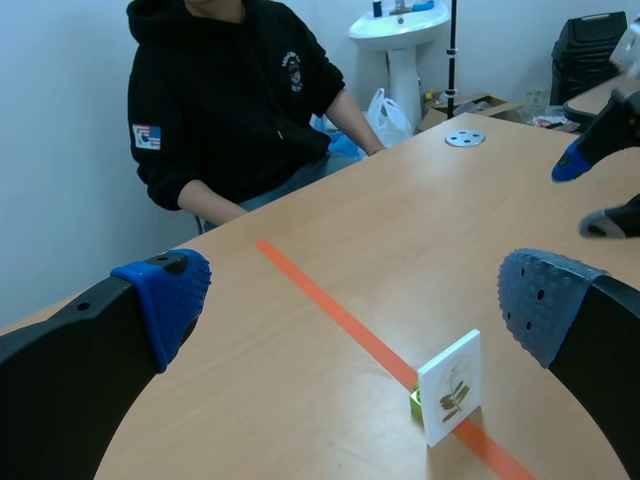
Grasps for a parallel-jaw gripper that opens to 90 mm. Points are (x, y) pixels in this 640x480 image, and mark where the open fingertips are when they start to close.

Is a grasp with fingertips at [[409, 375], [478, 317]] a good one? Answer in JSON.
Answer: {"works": false, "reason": "slips"}

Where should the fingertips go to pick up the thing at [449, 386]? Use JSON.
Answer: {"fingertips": [[404, 406], [488, 349]]}

